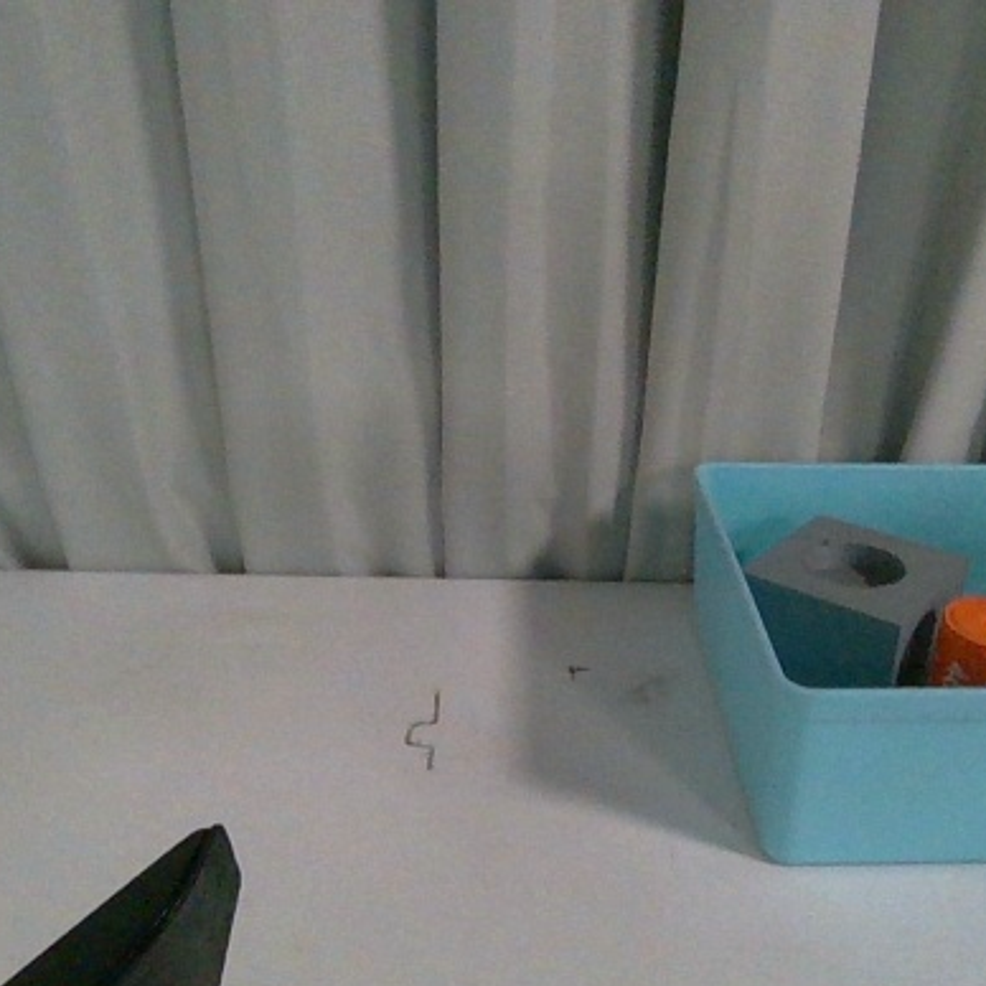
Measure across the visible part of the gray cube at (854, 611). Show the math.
True size ~ 9.0 cm
Edge pixels: (750, 581), (928, 633)
Apparent size = sqrt((928 - 750)**2 + (633 - 581)**2) = 185 px
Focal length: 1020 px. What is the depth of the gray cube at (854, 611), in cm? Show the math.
Depth = focal length * true size / apparent size = 1020 * 9.0 / 185 = 49.6 cm
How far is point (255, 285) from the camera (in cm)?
55.7
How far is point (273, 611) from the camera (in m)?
0.646
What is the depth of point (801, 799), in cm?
43.7
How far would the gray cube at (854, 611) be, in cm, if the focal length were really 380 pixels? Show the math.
Depth = focal length * true size / apparent size = 380 * 9.0 / 185 = 18.5 cm
